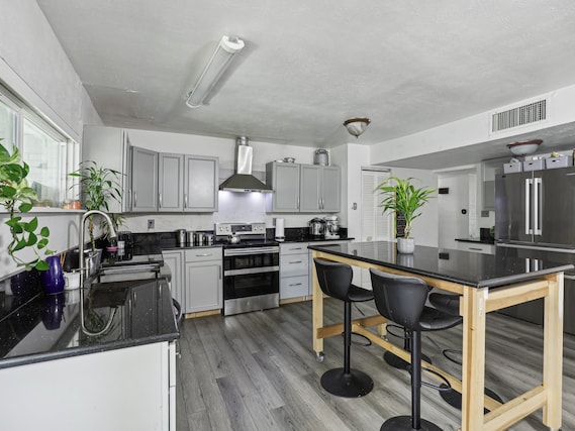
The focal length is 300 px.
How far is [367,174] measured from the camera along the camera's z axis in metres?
5.13

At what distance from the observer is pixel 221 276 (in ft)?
13.1

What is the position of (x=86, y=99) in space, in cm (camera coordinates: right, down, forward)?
(-188, -109, 294)

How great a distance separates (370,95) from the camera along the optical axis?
2.92 meters

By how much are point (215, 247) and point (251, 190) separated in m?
0.99

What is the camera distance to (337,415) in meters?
2.01

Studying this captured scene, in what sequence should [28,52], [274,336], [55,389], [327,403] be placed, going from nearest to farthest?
[55,389]
[28,52]
[327,403]
[274,336]

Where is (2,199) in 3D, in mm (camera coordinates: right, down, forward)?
(-1091, -62, 1217)

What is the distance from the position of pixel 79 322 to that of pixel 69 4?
1703 mm

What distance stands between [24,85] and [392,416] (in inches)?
111

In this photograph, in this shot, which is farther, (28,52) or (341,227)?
(341,227)

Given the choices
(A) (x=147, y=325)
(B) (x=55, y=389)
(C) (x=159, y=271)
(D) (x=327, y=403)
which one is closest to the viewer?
(B) (x=55, y=389)

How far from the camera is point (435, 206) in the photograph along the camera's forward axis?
5630 millimetres

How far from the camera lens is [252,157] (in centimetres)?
466

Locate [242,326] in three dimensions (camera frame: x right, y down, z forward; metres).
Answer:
(-0.53, 1.30, 3.60)

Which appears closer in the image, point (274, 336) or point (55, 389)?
point (55, 389)

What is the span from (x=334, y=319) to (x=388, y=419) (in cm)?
180

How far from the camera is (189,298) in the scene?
12.6ft

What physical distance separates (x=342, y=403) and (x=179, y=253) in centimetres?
255

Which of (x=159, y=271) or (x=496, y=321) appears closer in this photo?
(x=159, y=271)

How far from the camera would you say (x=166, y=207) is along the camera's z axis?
406cm

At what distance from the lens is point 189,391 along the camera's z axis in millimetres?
2321

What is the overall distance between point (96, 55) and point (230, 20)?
1.13 metres
